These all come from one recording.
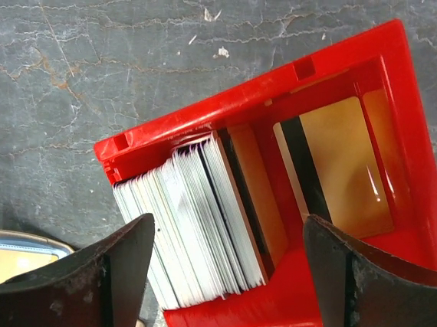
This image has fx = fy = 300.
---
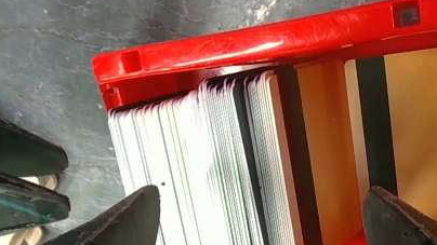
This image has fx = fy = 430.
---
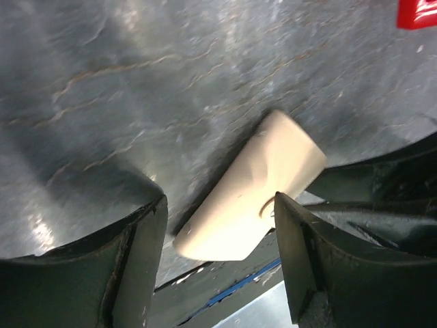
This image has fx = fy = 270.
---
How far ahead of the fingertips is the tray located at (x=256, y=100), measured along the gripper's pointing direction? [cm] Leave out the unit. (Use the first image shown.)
2.0
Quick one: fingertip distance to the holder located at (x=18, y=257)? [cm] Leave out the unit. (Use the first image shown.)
23.4
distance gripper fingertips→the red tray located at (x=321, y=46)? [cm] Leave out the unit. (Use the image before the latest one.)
5.6
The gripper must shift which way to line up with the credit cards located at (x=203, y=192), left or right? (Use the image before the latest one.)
left
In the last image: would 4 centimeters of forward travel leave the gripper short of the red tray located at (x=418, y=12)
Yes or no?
Yes.
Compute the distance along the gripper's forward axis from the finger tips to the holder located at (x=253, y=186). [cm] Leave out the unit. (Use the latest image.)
1.3
